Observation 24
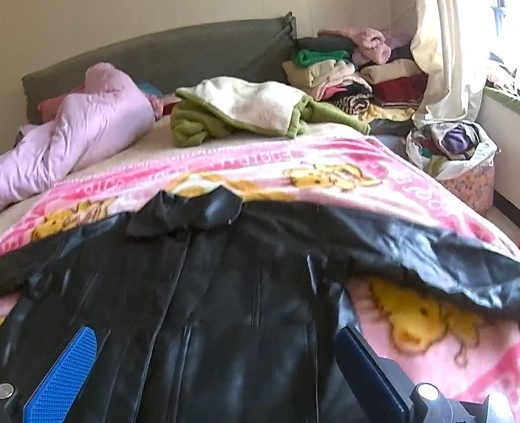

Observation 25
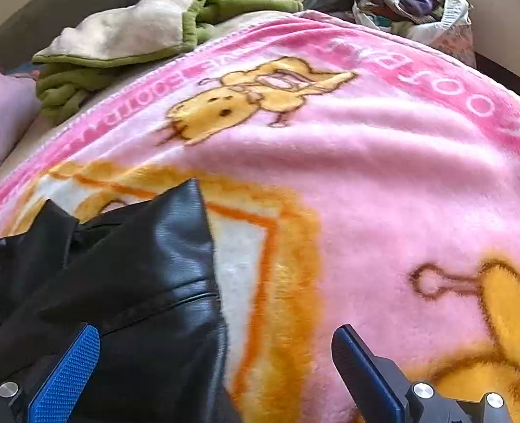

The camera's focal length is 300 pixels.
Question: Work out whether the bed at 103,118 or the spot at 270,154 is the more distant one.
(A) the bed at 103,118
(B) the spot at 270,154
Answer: A

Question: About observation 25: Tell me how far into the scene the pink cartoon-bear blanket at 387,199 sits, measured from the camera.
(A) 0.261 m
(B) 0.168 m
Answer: B

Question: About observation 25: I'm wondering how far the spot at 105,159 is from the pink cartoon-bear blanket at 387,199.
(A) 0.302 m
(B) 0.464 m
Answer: A

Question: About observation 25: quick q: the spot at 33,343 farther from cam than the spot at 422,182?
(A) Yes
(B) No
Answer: B

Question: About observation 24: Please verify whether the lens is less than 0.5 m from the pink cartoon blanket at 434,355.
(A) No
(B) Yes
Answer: B

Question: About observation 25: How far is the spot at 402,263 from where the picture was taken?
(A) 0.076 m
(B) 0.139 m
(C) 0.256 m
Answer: B

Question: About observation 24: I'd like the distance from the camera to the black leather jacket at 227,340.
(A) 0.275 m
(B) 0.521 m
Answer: A

